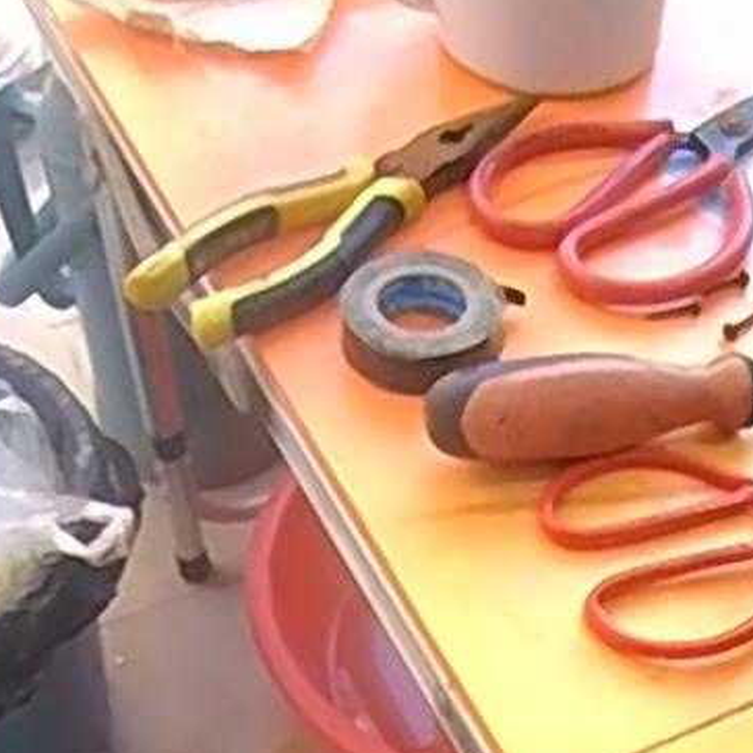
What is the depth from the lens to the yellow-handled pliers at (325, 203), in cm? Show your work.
Edge pixels: (127, 303), (536, 100)
True size parallel to the image plane ≈ 16.8 cm
Size in pixels = √((536 − 127)² + (303 − 100)²) = 457 px
Focal length ≈ 1410 px
Distance = focal length × true size / size in pixels = 1410 × 16.8 / 457 = 51.8 cm
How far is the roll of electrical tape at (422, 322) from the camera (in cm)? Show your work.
Edge pixels: (338, 309), (507, 309)
True size parallel to the image plane ≈ 5.8 cm
Size in pixels = 507 − 338 = 169 px
Distance = focal length × true size / size in pixels = 1410 × 5.8 / 169 = 48.4 cm
